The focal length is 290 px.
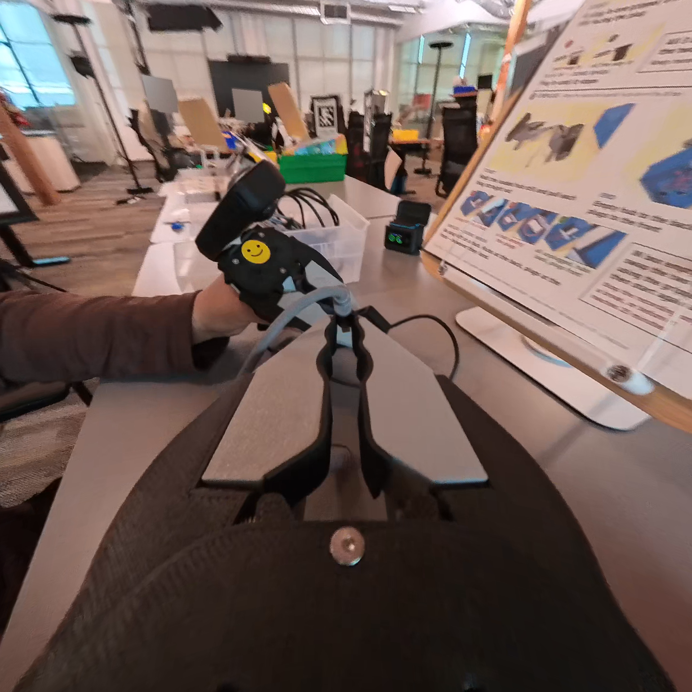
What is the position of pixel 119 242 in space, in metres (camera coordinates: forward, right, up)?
(2.819, -2.199, 1.006)

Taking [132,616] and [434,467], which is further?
[434,467]

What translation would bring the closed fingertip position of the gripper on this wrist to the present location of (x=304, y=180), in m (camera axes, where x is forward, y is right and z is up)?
(1.085, -0.176, 0.692)

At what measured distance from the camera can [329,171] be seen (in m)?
1.237

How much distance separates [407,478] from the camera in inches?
2.59

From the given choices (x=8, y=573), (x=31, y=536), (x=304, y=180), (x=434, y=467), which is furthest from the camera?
(x=304, y=180)

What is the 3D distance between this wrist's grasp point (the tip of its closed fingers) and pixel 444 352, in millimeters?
248

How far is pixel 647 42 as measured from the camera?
0.789 ft

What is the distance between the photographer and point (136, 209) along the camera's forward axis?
12.310 ft

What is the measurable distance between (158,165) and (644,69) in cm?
441.6

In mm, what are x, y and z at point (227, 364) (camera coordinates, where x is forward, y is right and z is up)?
(351, -144, -22)

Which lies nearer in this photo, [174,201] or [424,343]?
[424,343]

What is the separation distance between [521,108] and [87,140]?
23.824 ft

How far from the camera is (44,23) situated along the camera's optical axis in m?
4.323

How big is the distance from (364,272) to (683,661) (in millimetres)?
522

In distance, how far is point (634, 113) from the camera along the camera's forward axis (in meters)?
0.238

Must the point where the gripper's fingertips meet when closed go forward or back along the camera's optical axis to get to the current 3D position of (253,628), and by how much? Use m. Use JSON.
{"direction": "back", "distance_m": 0.112}

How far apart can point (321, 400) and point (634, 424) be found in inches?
13.59

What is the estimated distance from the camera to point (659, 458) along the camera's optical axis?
25.3cm

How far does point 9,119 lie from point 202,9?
4.028 m

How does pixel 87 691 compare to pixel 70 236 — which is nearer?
pixel 87 691

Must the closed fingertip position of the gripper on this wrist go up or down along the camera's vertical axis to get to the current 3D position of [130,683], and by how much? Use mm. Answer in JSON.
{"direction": "down", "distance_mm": 56}

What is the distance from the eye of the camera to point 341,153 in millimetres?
1212

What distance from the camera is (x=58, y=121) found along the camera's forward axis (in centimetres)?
463.6

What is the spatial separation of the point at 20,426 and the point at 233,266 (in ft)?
5.132

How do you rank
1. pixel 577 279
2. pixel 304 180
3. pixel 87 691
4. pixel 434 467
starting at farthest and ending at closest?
pixel 304 180 → pixel 577 279 → pixel 434 467 → pixel 87 691

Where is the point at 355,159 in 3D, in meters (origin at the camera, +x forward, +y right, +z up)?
(2.623, 0.090, 1.682)
